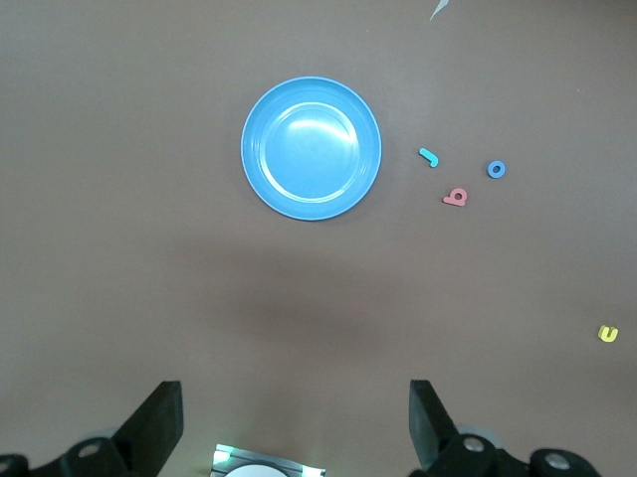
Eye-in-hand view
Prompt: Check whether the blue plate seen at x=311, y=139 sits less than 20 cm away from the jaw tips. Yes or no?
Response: no

